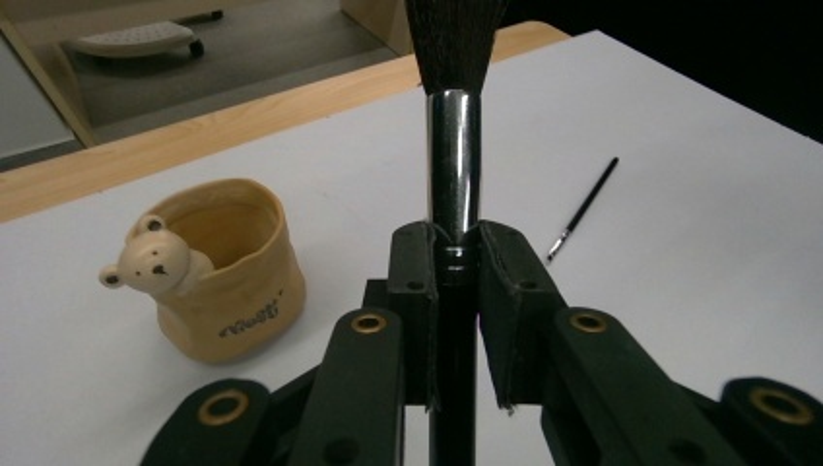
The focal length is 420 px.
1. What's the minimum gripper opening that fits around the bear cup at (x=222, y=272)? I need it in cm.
9.9 cm
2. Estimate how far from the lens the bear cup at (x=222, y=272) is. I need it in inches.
7.9 in
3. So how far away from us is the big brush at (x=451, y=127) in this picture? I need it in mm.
86 mm
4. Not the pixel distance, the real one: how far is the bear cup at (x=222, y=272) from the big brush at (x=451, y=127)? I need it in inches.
6.2 in
